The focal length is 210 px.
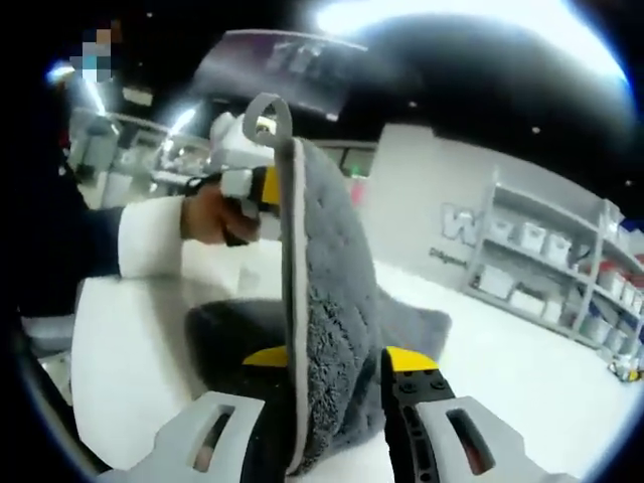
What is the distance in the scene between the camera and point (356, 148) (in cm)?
378.9

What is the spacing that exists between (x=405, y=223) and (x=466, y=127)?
172.6 cm

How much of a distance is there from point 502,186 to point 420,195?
3.904ft

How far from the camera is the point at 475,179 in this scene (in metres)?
2.257

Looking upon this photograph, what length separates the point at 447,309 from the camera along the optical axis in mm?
532

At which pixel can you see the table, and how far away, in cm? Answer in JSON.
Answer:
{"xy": [503, 352], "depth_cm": 29.3}

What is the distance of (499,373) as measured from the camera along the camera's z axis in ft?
0.699

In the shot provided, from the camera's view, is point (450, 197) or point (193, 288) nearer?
point (193, 288)

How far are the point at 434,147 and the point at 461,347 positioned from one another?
2.977 meters

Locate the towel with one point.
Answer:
(327, 302)

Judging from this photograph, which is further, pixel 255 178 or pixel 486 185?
pixel 486 185

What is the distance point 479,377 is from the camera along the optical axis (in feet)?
0.662

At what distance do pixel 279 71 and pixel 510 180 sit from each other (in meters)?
2.904

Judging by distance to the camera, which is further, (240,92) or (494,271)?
(494,271)

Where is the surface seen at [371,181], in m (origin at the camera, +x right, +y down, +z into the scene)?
(0.512, -0.990, 2.915)

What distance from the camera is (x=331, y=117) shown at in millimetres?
543

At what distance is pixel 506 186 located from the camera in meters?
1.543

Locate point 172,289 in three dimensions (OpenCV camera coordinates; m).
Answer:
(-0.192, 0.045, 0.194)

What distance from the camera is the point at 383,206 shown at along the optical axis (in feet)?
9.332
